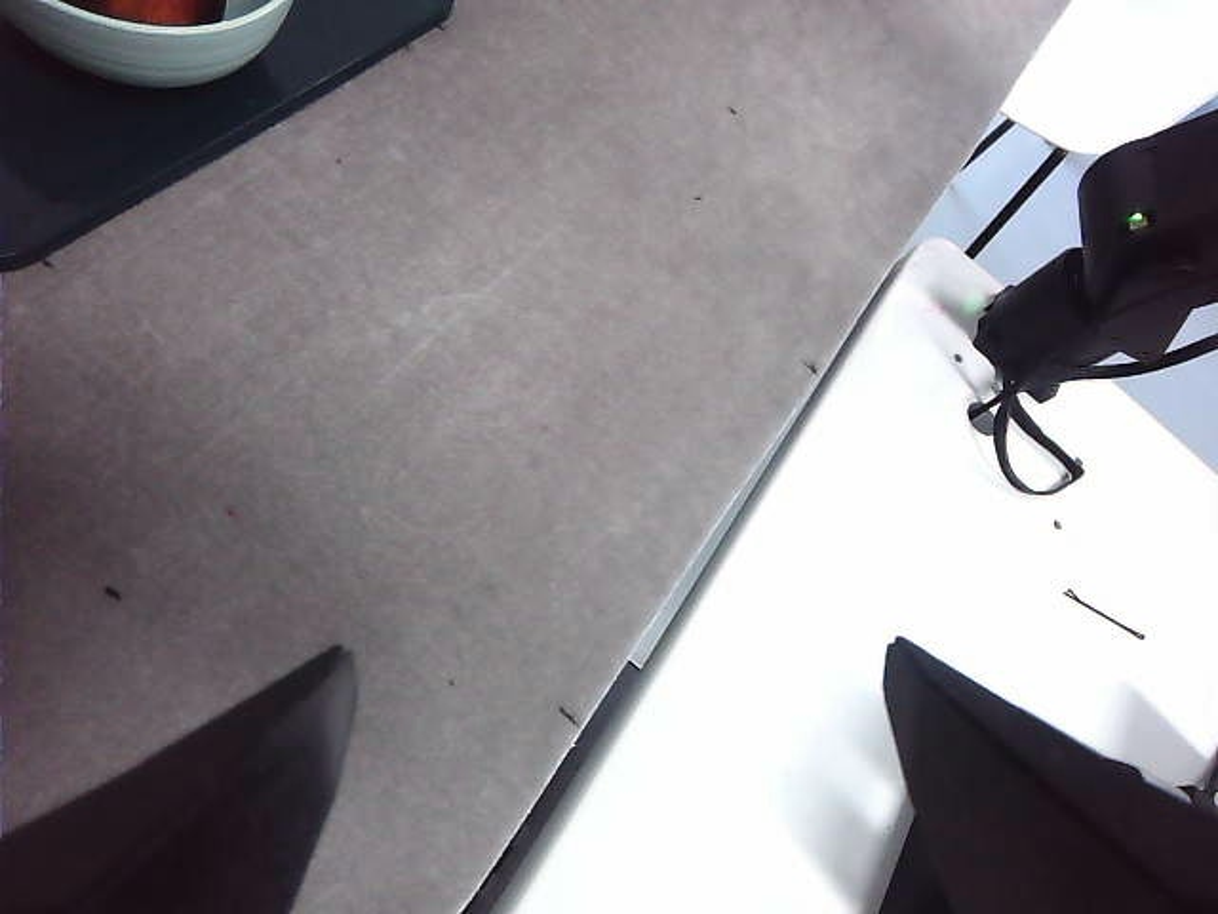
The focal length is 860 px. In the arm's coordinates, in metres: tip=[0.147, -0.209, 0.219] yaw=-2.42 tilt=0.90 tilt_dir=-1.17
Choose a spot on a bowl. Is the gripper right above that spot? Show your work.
Bowl: at (117, 48)
Where the gripper would land: (412, 807)
Error right in the picture ≈ -0.135 m
Error up in the picture ≈ 0.234 m
Picture right, in the arm's axes = (cos(yaw), sin(yaw)) = (cos(-2.42), sin(-2.42)) = (-0.751, -0.661)
Picture up, in the arm's axes = (-sin(yaw), cos(yaw)) = (0.661, -0.751)
Move = error right × picture right + error up × picture up = -0.135 × (-0.751, -0.661) + 0.234 × (0.661, -0.751) = (0.256, -0.086) m
New position = tip + move = (0.147, -0.209) + (0.256, -0.086) = (0.403, -0.295) m
Length of the move = √(0.256² + (-0.086)²) = 0.270 m
Lined up (within 0.02 m)? 0.270 ≥ 0.02, so no
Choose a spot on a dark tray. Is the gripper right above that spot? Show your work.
Dark tray: at (90, 143)
Where the gripper would land: (412, 807)
Error right in the picture ≈ -0.145 m
Error up in the picture ≈ 0.224 m
Picture right, in the arm's axes = (cos(yaw), sin(yaw)) = (cos(-2.42), sin(-2.42)) = (-0.751, -0.661)
Picture up, in the arm's axes = (-sin(yaw), cos(yaw)) = (0.661, -0.751)
Move = error right × picture right + error up × picture up = -0.145 × (-0.751, -0.661) + 0.224 × (0.661, -0.751) = (0.257, -0.072) m
New position = tip + move = (0.147, -0.209) + (0.257, -0.072) = (0.404, -0.281) m
Length of the move = √(0.257² + (-0.072)²) = 0.267 m
Lined up (within 0.02 m)? 0.267 ≥ 0.02, so no
